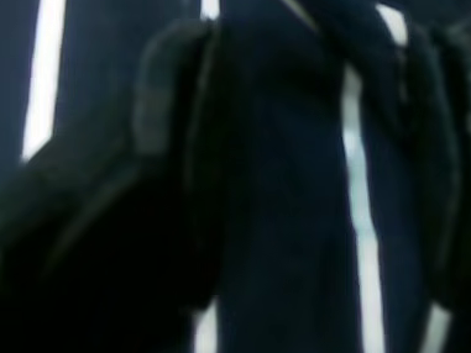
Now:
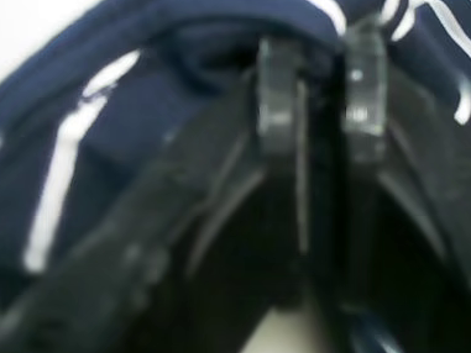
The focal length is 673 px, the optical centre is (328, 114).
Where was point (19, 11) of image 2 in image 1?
out of view
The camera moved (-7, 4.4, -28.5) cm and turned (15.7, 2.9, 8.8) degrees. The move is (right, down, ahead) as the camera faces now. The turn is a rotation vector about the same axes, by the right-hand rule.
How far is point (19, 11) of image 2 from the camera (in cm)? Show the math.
In image 1: out of view, so can't triangulate
Depth ≈ 43.4 cm
